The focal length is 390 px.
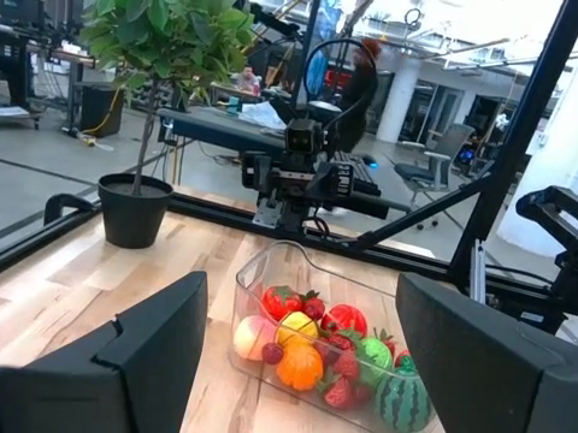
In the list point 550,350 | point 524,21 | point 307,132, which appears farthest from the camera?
point 524,21

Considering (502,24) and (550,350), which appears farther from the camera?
(502,24)

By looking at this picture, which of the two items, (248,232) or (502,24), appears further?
(502,24)

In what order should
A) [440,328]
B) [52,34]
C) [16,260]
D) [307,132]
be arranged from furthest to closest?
[52,34], [307,132], [16,260], [440,328]

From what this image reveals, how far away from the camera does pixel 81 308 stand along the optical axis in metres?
0.409

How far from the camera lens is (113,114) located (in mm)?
3960

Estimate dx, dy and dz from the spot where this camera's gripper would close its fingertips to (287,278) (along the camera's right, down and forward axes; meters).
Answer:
(-0.008, 0.069, 0.449)

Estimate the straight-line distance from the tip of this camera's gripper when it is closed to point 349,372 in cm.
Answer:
28.9

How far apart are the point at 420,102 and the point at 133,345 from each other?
4933 millimetres

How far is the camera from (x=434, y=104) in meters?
4.518

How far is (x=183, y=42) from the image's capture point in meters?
0.522

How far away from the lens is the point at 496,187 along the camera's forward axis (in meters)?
0.720

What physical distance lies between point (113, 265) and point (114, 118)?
3967 millimetres

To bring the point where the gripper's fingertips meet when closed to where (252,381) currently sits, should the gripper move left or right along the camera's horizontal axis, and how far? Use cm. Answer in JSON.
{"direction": "left", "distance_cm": 4.1}

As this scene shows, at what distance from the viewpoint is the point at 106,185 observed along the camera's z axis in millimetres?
604

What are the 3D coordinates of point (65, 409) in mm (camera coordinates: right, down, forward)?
(-25, 22, 43)

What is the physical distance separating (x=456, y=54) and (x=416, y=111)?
720 mm

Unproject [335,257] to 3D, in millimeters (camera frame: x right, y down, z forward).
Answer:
(84, 77, 728)

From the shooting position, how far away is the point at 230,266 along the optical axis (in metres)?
0.556

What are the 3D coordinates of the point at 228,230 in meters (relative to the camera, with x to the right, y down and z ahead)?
(-0.106, 0.024, 0.668)

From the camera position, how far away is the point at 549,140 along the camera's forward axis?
3145 mm

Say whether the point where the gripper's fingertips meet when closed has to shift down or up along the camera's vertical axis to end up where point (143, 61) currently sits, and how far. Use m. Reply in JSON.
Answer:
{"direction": "up", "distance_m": 0.228}

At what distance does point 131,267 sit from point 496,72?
4816 millimetres

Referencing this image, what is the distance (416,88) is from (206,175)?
2848mm

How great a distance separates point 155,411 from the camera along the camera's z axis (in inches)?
2.73

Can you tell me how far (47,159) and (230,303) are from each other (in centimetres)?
305.3

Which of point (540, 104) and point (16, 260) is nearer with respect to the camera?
point (16, 260)
